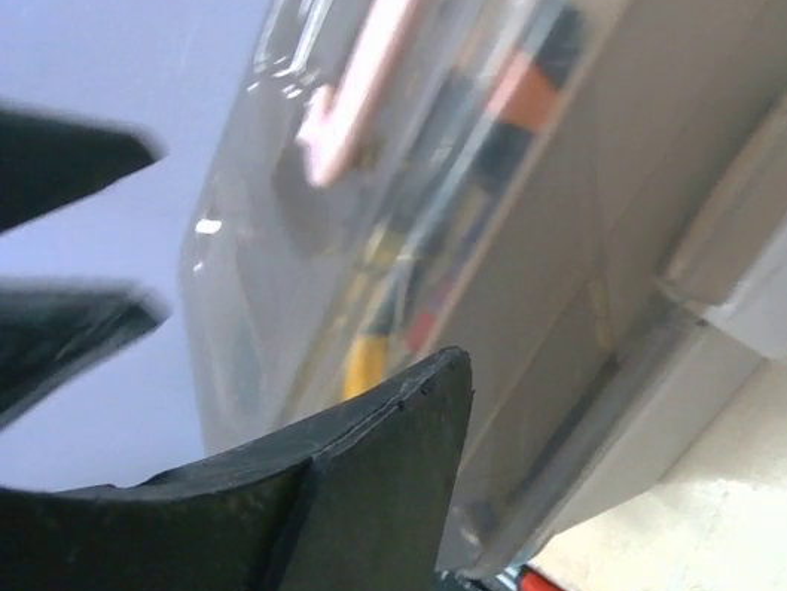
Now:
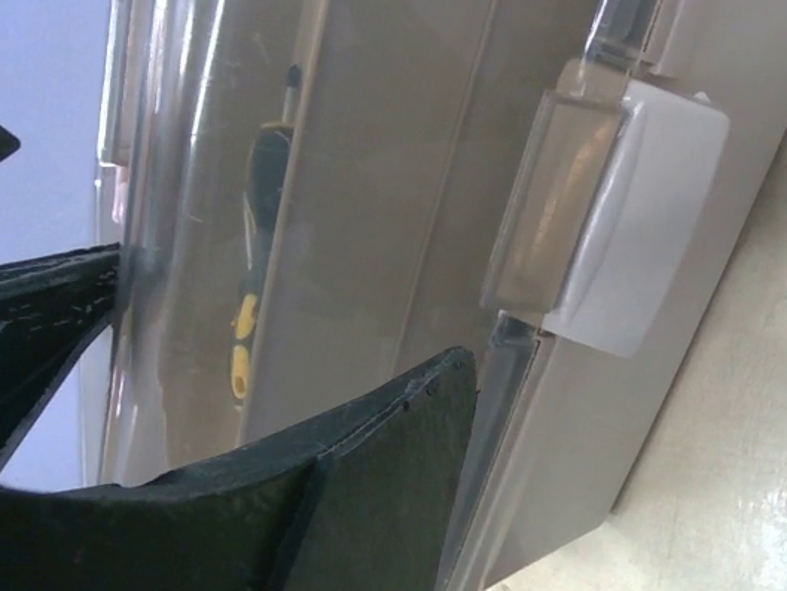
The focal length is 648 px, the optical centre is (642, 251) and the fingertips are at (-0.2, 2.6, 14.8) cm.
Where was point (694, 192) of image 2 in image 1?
out of view
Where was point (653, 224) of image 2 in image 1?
out of view
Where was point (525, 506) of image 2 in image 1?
[616, 467]
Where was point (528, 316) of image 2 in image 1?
[696, 305]
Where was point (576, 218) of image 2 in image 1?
[767, 225]
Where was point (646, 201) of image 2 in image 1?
out of view
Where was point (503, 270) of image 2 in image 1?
[690, 263]
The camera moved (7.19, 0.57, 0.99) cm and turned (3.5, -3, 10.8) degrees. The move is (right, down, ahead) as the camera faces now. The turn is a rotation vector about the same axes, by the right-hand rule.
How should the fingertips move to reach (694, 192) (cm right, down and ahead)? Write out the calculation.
Same point in image 1: out of view, so can't triangulate
Depth ~ 19.9 cm
Right of the camera = (x - centre x) * depth / focal length = (694 - 642) * 19.9 / 648 = 1.6 cm
Down from the camera = (y - centre y) * depth / focal length = (192 - 251) * 19.9 / 648 = -1.8 cm
Offset = (right, down, depth) - fingertips = (1.6, -1.8, 19.9) - (-0.2, 2.6, 14.8) = (1.8, -4.4, 5.1) cm
Would closing now pinch that exact spot? no
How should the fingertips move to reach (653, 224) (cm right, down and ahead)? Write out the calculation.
Same point in image 1: out of view, so can't triangulate
Depth ~ 20.1 cm
Right of the camera = (x - centre x) * depth / focal length = (653 - 642) * 20.1 / 648 = 0.3 cm
Down from the camera = (y - centre y) * depth / focal length = (224 - 251) * 20.1 / 648 = -0.8 cm
Offset = (right, down, depth) - fingertips = (0.3, -0.8, 20.1) - (-0.2, 2.6, 14.8) = (0.5, -3.4, 5.3) cm
Would closing now pinch that exact spot? no
